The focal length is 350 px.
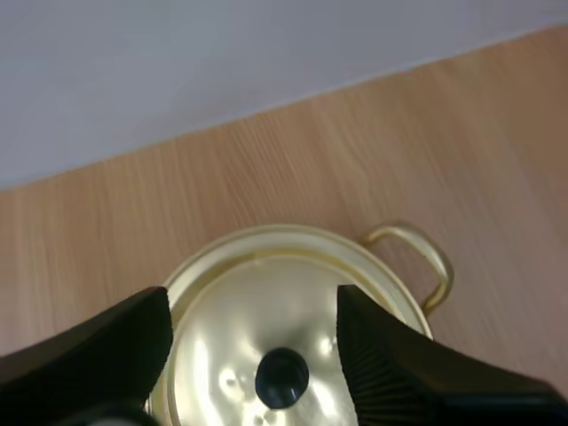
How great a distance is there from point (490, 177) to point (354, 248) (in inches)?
6.30

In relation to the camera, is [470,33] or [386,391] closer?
[386,391]

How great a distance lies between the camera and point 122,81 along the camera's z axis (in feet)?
0.76

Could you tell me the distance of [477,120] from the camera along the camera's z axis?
0.982 feet

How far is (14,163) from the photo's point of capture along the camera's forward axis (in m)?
0.28

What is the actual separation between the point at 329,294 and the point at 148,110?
195mm

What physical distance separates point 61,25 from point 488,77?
0.33 m

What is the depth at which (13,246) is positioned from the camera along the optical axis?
0.29 m

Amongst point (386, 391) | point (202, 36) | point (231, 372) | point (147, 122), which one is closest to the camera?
point (386, 391)

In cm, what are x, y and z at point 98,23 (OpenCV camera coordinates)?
(-10.5, -10.4, 18.8)

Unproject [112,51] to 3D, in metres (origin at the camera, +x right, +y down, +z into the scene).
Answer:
(-0.108, -0.098, 0.207)

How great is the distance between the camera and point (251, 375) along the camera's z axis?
0.18 metres

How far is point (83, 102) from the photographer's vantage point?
23.8 cm

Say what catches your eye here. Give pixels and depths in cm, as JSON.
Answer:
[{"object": "black knob", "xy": [282, 377], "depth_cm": 16.0}]

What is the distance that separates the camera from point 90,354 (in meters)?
0.08

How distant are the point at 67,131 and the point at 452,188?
0.31m

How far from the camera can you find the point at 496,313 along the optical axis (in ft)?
0.83

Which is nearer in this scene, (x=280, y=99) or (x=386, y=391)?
(x=386, y=391)
